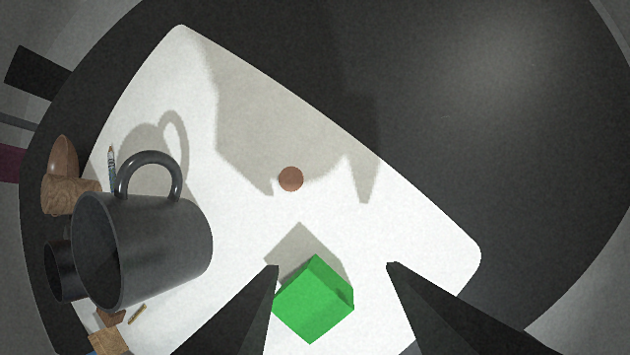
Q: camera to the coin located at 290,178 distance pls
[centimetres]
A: approx. 18.1 cm
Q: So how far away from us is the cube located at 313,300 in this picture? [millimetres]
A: approx. 130 mm
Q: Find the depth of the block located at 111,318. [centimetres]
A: approx. 16.7 cm
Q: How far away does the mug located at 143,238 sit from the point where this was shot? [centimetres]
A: approx. 10.9 cm
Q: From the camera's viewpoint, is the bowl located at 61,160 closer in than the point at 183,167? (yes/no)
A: no
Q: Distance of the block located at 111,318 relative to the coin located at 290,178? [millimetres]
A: approx. 288 mm
